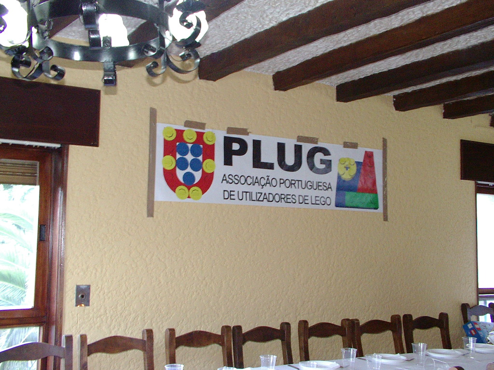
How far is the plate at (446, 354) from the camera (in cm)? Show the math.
Edges: (426, 352), (463, 354)
Actual size ≈ 22.0 cm
Size in pixels = √((463 − 426)² + (354 − 352)²) = 37 px
Focal length ≈ 660 px
Distance from the camera = focal length × actual size / size in pixels = 660 × 22.0 / 37 = 392.4 cm
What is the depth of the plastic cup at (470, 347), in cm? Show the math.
Edges: (470, 336), (470, 357)
Actual size ≈ 12.4 cm
Size in pixels = 357 − 336 = 21 px
Distance from the camera = focal length × actual size / size in pixels = 660 × 12.4 / 21 = 389.7 cm
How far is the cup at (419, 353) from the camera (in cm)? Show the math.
Edges: (420, 342), (417, 365)
Actual size ≈ 12.6 cm
Size in pixels = √((420 − 417)² + (365 − 342)²) = 23 px
Distance from the camera = focal length × actual size / size in pixels = 660 × 12.6 / 23 = 361.6 cm
